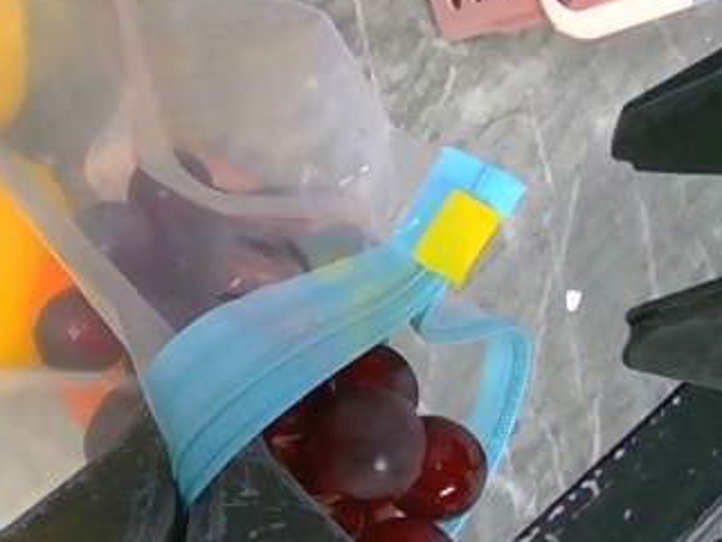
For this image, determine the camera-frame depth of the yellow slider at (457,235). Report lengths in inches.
I'd estimate 6.6 inches.
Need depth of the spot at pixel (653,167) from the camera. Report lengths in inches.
Roughly 7.1 inches from the viewpoint.
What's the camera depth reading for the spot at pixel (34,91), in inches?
Roughly 10.3 inches from the viewpoint.
